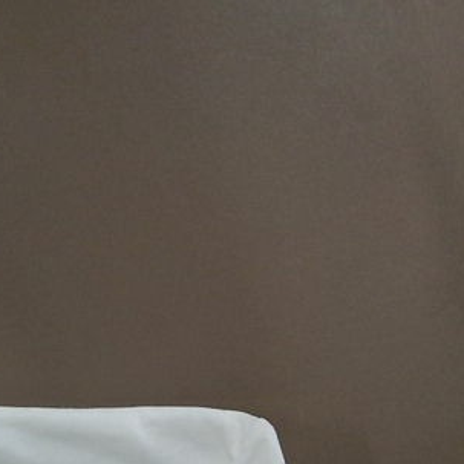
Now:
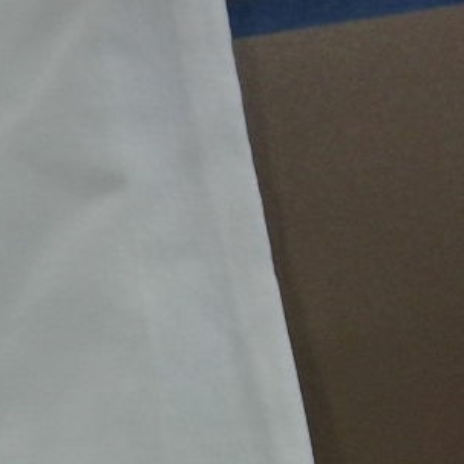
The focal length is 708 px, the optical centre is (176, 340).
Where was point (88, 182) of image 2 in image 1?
out of view
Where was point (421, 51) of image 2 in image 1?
out of view
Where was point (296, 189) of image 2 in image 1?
out of view
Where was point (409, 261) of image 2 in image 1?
out of view
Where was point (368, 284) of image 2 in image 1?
out of view
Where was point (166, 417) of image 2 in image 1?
out of view
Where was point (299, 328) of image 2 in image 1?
out of view
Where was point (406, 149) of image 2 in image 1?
out of view
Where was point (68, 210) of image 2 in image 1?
out of view
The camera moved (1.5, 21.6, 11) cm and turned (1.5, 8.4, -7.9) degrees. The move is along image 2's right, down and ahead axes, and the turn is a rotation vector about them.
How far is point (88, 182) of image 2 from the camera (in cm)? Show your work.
Match in image 1: out of view, so can't triangulate
Depth by eye: about 17.3 cm
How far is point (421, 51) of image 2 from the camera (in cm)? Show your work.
Match in image 1: out of view, so can't triangulate
Depth by eye: about 17.2 cm
